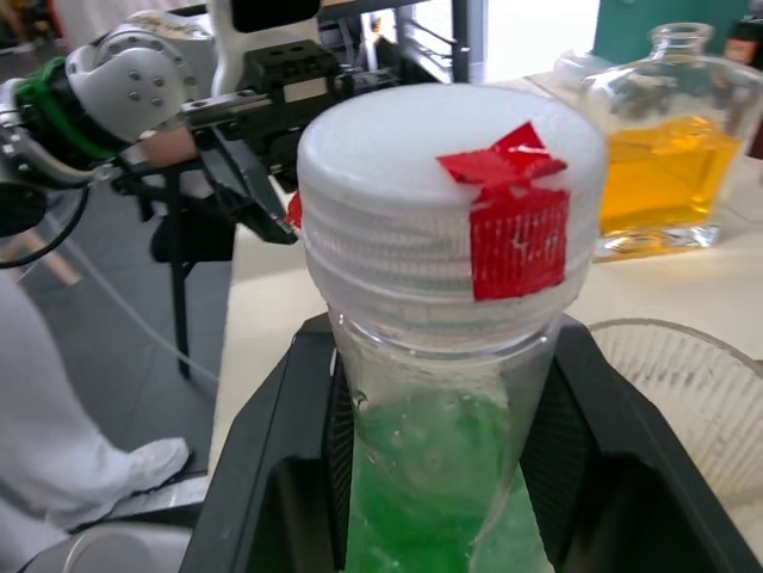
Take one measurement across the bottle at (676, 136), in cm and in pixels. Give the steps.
Physical size ≈ 14.9 cm
Edges: (665, 25), (687, 247)
Apparent size = √((687 - 665)² + (247 - 25)²) = 223 px
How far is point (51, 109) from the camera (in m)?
0.25
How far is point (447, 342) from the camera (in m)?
0.06
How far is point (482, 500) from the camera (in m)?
0.08
